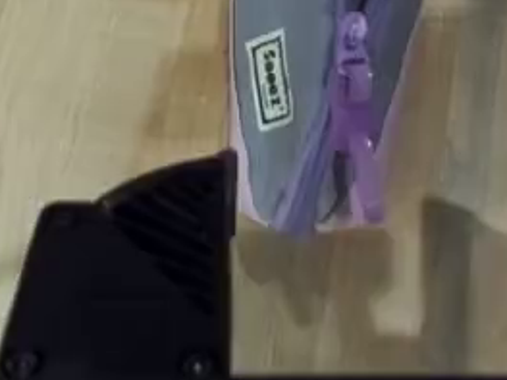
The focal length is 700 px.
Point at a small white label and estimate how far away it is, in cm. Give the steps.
Location: (268, 49)
Edges: (265, 35), (276, 127)
Size in pixels = √((276 - 265)² + (127 - 35)²) = 93 px
Real size ≈ 3.9 cm
Distance from the camera = focal length · real size / size in pixels = 700 · 3.9 / 93 = 29.4 cm
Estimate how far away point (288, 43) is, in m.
0.28
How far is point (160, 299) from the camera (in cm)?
11.7
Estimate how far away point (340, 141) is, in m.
0.27
